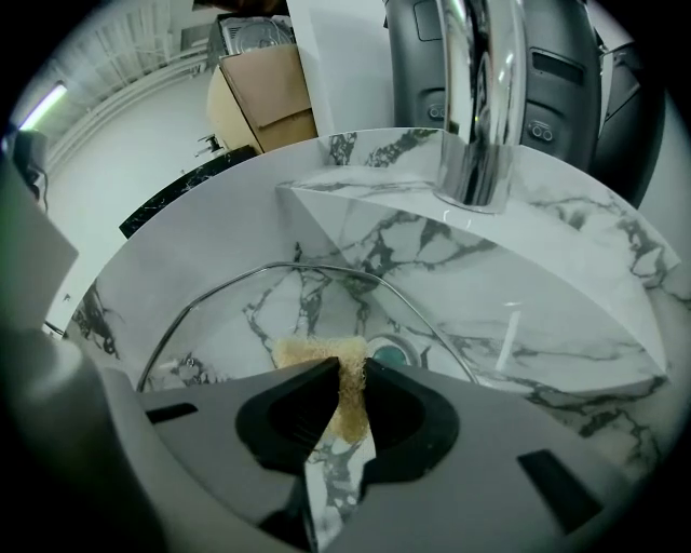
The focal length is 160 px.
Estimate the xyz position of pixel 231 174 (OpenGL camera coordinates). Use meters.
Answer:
(-0.123, 0.110, -0.134)

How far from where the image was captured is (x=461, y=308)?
3.71 inches

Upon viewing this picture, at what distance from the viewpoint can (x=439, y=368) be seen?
133mm

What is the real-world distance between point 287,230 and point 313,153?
11.2 centimetres

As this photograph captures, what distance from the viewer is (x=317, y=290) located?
0.22 metres

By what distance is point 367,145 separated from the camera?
0.472 ft

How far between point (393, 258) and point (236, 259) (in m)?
0.19

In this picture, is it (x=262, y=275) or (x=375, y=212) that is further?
(x=262, y=275)

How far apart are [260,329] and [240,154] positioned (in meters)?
0.58

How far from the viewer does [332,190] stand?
4.85 inches

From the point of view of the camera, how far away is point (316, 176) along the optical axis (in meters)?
0.17

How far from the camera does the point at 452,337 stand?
0.12 metres

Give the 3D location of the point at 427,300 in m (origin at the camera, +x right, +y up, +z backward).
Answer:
(0.060, -0.017, -0.116)

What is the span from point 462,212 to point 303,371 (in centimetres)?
12.6

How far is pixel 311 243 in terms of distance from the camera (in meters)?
0.21

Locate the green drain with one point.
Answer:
[393, 351]

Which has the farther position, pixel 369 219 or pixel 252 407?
pixel 369 219

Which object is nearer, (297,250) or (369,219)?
(369,219)
